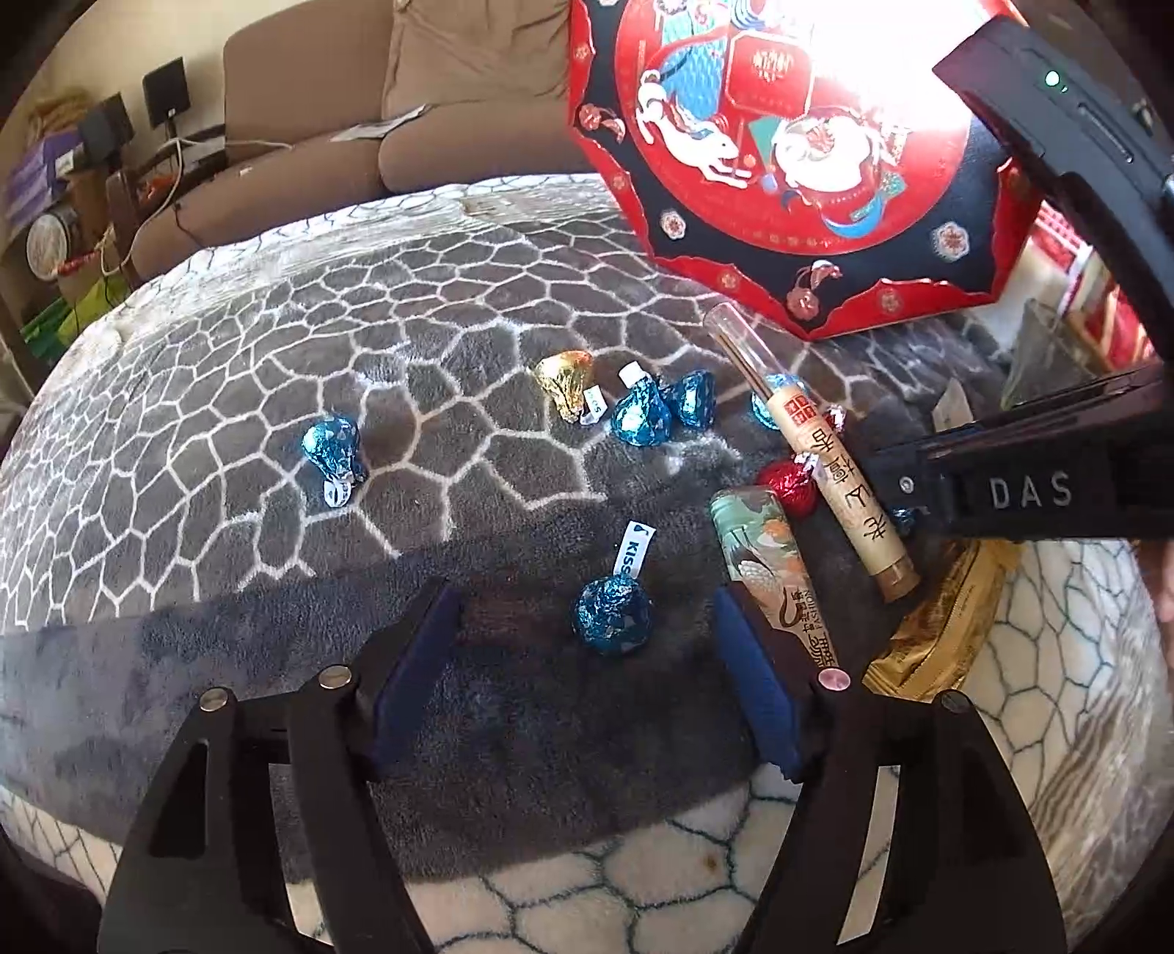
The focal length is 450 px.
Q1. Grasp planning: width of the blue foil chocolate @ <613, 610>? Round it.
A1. 0.02 m.

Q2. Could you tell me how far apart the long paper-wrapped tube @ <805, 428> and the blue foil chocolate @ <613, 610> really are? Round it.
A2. 0.09 m.

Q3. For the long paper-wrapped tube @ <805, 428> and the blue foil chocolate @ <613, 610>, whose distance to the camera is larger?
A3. The long paper-wrapped tube.

